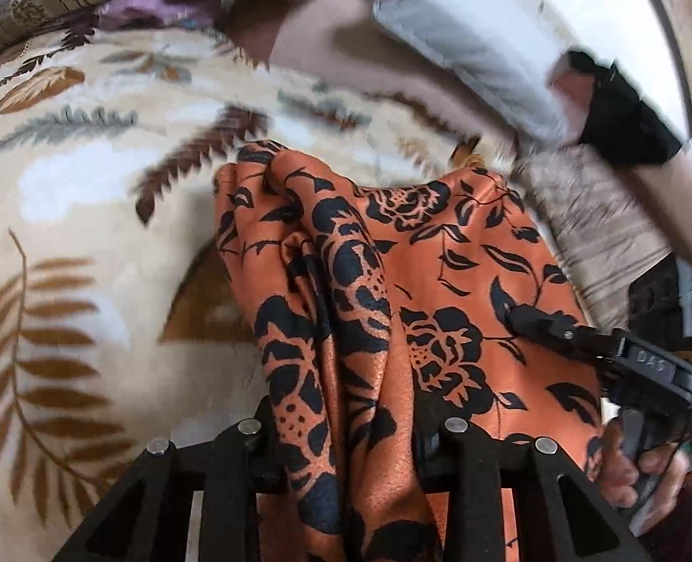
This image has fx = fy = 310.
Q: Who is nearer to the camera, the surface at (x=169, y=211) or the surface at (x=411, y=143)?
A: The surface at (x=169, y=211).
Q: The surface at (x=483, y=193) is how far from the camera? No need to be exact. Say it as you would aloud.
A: Two hundred twenty-three millimetres.
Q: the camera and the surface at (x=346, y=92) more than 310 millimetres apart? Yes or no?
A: Yes.
